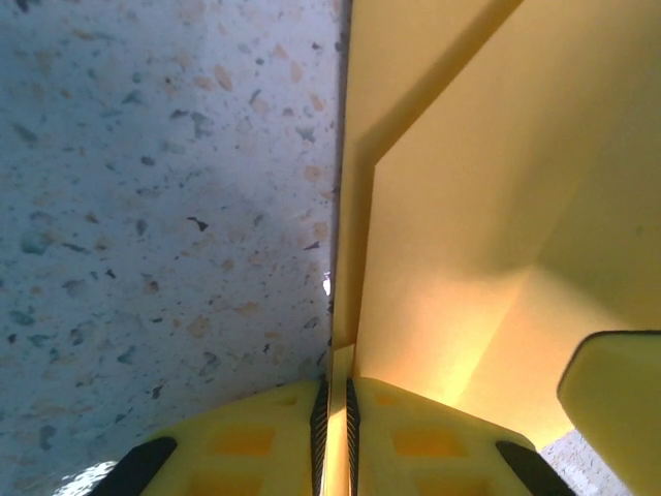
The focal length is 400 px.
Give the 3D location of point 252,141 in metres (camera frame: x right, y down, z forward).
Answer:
(-0.012, -0.017, 0.063)

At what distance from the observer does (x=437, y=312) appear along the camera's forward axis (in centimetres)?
9.6

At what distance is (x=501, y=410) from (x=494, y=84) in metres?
0.106

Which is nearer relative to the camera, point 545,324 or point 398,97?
point 398,97

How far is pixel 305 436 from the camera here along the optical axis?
65mm

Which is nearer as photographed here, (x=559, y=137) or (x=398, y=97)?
(x=398, y=97)

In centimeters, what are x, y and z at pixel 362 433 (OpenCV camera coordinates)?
(0.5, 3.1, 6.6)

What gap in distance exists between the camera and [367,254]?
80 millimetres

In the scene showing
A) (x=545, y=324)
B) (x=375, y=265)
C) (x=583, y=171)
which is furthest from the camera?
(x=545, y=324)

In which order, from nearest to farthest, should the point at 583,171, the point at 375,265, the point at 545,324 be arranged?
the point at 375,265
the point at 583,171
the point at 545,324

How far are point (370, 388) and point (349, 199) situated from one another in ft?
0.124

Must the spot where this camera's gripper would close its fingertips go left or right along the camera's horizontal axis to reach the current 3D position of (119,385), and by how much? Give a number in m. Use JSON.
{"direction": "left", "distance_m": 0.037}

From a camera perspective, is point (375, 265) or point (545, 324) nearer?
point (375, 265)

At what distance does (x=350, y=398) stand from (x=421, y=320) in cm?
2.5

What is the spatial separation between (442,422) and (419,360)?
32 mm

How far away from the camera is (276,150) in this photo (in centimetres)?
6.6

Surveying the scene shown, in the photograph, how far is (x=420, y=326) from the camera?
0.312ft

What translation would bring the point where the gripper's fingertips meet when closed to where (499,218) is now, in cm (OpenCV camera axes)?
(3.8, -4.1, 0.0)

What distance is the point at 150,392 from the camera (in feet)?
0.234

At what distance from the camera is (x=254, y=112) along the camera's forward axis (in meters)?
0.062

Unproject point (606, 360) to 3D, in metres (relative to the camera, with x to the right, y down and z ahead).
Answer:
(0.042, 0.017, 0.060)

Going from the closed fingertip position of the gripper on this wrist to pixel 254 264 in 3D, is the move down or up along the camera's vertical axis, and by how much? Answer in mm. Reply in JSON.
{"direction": "up", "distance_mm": 31}

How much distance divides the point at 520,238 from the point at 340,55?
6.5 cm

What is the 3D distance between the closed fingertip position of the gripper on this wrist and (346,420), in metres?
0.009

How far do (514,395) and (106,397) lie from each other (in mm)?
122

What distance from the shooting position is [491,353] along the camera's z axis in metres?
0.116

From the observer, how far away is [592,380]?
6.3 centimetres
